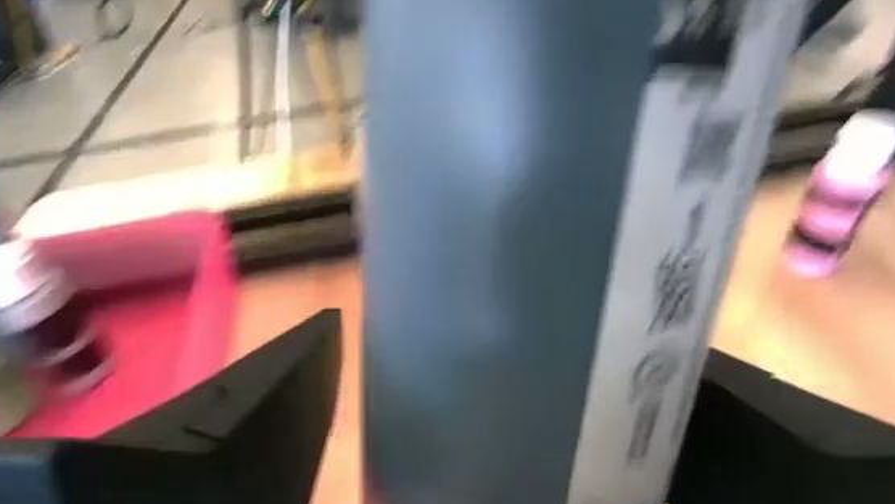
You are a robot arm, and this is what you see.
Q1. Suppose the fingertips of the gripper sit at the origin. Along the camera axes, x right, y down, z forward, where is the bottle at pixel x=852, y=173, in cm?
A1. 23.5, -5.9, 18.9

